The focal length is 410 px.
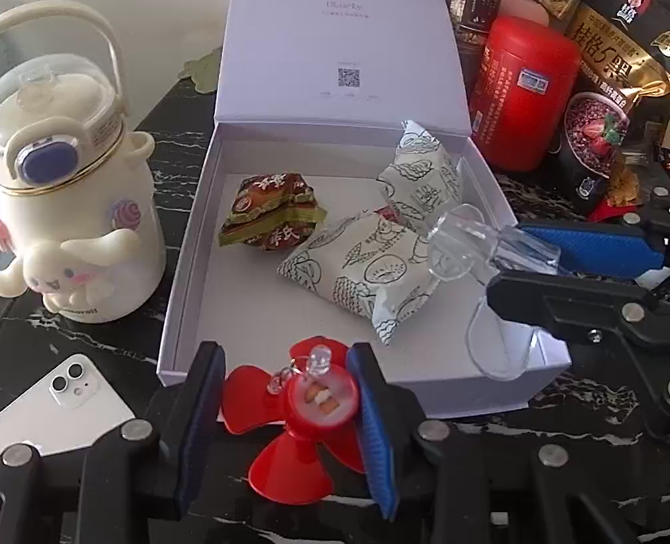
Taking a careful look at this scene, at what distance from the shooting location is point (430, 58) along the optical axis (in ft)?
1.12

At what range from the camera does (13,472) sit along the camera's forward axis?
5.3 centimetres

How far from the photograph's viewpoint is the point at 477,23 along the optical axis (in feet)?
1.16

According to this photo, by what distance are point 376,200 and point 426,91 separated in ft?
0.36

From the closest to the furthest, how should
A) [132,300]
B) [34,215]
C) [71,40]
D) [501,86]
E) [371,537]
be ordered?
[34,215]
[371,537]
[132,300]
[501,86]
[71,40]

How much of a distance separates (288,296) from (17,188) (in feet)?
0.61

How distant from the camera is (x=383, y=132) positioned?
1.092 ft

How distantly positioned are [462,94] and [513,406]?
0.27 metres

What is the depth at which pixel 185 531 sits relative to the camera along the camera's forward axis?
17.7cm

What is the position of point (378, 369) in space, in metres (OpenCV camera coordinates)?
(0.012, 0.026, 0.106)

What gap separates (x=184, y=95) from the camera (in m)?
0.45

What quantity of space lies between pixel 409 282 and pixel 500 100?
24.7 cm

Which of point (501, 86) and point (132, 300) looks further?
point (501, 86)

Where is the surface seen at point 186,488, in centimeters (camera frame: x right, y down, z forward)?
(-2.8, 4.4, 6.9)

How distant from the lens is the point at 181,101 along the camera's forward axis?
0.44m

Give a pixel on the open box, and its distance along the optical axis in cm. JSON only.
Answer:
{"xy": [193, 250], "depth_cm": 24.6}

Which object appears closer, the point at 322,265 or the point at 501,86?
the point at 322,265

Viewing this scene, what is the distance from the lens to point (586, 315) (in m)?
0.10

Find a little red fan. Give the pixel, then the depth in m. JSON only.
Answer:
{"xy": [299, 419], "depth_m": 0.096}
